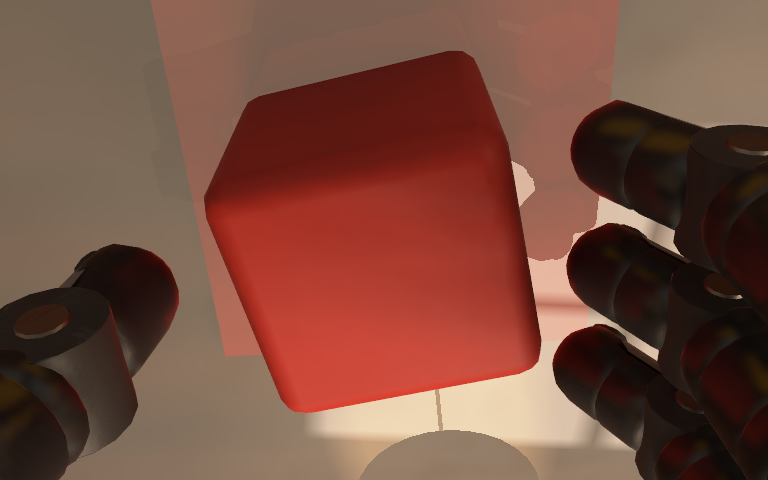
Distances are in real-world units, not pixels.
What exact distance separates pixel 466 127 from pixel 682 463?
62mm

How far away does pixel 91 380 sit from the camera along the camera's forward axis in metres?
0.11

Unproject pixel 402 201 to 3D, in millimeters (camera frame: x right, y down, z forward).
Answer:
(3, -6, 109)

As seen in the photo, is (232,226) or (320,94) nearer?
(232,226)

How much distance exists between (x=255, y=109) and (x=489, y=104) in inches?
1.80

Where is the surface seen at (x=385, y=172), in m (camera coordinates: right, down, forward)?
(0.000, -0.010, 0.107)

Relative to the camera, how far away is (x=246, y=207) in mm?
110

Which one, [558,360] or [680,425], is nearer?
[680,425]

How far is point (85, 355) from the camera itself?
4.19 inches

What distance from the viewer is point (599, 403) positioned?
0.13m

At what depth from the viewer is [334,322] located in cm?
12.0

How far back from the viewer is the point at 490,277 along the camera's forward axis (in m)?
0.12

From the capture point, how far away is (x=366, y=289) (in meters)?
0.12

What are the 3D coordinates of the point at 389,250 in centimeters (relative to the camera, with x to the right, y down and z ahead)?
(0.1, 0.2, 11.3)

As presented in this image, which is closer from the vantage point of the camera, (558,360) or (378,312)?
(378,312)

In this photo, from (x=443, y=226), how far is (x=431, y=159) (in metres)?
0.01

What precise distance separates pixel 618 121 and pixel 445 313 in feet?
0.13

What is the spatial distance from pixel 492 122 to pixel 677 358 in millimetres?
47

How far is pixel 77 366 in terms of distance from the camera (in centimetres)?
10.6

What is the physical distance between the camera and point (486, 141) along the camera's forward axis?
106 millimetres
